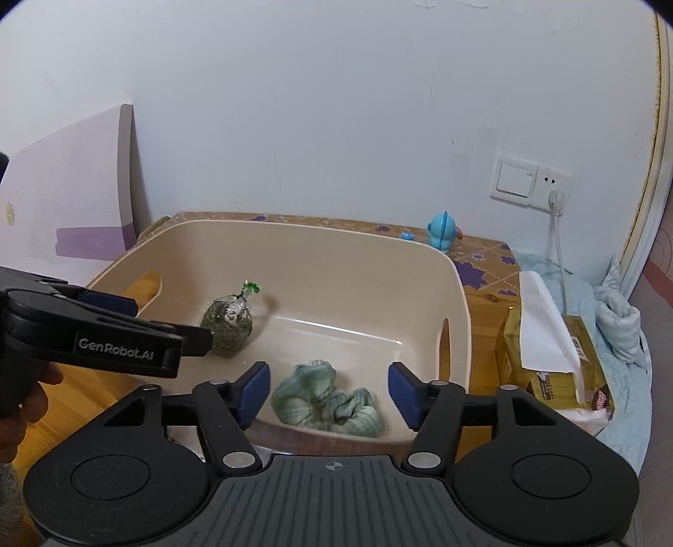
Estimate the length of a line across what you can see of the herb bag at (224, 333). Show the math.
Physical span ~ 6.7 cm
Edges: (221, 356), (232, 294)
Span in pixels = sqrt((232 - 221)**2 + (356 - 294)**2) = 63 px
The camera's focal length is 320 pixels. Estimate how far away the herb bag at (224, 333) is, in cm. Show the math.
Depth = focal length * physical span / span in pixels = 320 * 6.7 / 63 = 34.0 cm
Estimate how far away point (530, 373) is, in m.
0.223
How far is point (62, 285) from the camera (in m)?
0.153
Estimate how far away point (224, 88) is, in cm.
49.3
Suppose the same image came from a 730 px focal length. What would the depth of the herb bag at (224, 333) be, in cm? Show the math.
Depth = focal length * physical span / span in pixels = 730 * 6.7 / 63 = 77.6 cm
